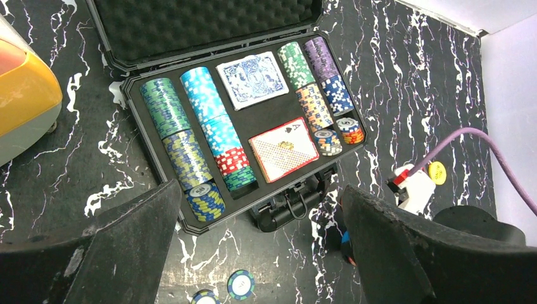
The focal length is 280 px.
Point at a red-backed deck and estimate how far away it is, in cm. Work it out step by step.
Pixel: (282, 149)
Opposite edges: (275, 128), (294, 170)
Apparent size = sqrt((294 - 275)^2 + (170 - 128)^2) = 46 px
True size ≈ 6.6 cm
Distance from the camera = focal length * true size / apparent size = 280 * 6.6 / 46 = 40.2 cm
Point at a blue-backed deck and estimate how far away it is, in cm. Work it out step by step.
Pixel: (253, 78)
Opposite edges: (245, 57), (260, 101)
Apparent size = sqrt((260 - 245)^2 + (101 - 57)^2) = 46 px
True size ≈ 6.6 cm
Distance from the camera = focal length * true size / apparent size = 280 * 6.6 / 46 = 40.2 cm
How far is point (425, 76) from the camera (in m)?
0.631
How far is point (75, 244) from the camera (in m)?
0.067
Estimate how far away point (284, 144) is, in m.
0.384
